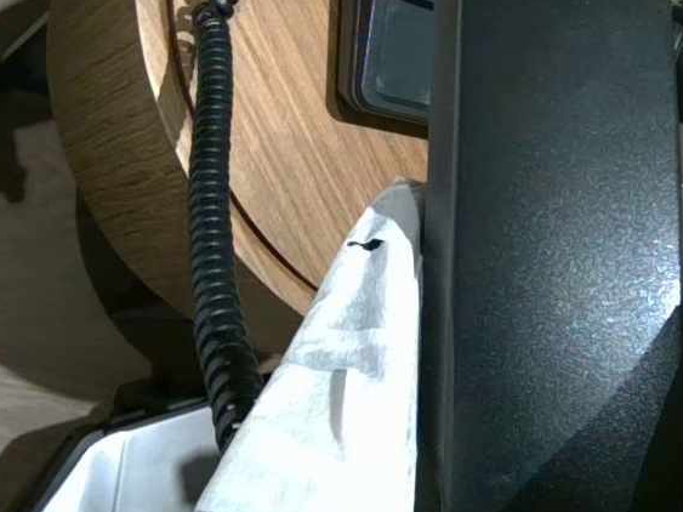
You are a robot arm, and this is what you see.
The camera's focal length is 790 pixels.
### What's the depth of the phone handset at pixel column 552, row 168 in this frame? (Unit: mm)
About 99mm from the camera.

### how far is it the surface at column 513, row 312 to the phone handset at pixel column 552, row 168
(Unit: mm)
Around 20mm, point to point.

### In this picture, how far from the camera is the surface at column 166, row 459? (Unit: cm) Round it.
Maybe 73cm.

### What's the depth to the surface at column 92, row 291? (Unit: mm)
It's about 967mm away.

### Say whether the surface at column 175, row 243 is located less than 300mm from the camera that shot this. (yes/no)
no

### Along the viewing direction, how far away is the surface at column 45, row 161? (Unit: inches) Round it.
Estimated at 37in.

